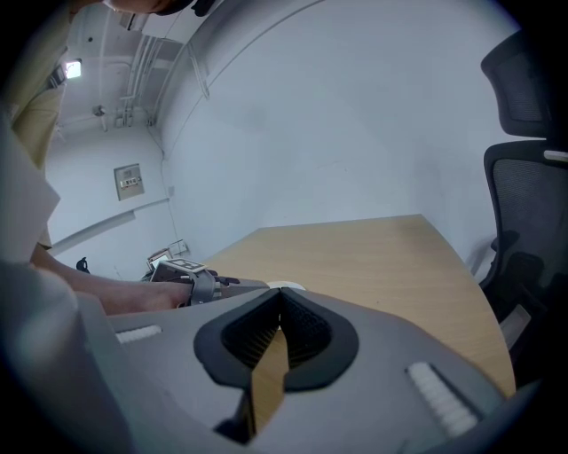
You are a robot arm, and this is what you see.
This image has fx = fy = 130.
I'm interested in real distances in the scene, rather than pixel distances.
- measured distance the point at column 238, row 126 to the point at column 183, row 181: 1327 mm
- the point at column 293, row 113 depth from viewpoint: 596 mm
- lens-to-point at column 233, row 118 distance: 803 mm
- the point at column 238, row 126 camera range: 806 mm
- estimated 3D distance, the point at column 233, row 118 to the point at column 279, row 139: 465 mm
